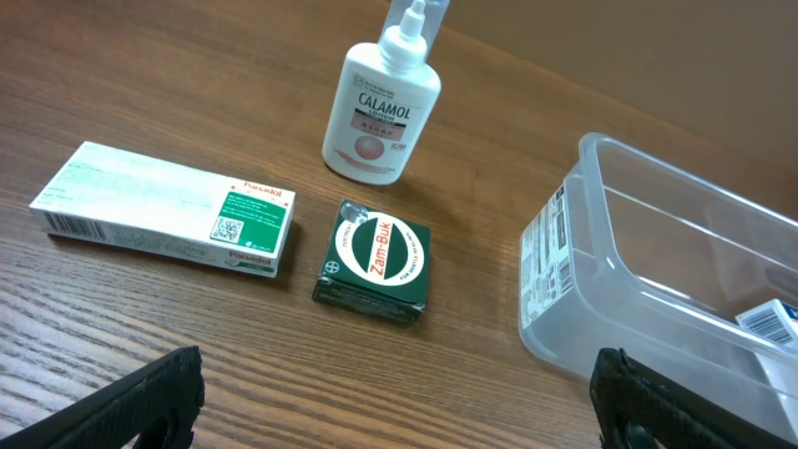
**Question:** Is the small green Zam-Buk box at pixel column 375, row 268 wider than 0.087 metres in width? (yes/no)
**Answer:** No

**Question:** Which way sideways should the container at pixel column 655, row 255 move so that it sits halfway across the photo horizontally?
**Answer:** Left

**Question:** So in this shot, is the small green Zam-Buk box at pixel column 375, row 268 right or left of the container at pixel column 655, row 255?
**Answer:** Left

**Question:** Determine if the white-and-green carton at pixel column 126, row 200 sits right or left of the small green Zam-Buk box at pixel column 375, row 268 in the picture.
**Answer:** Left

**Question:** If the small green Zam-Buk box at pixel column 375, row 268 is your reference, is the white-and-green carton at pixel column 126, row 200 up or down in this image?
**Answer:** Up

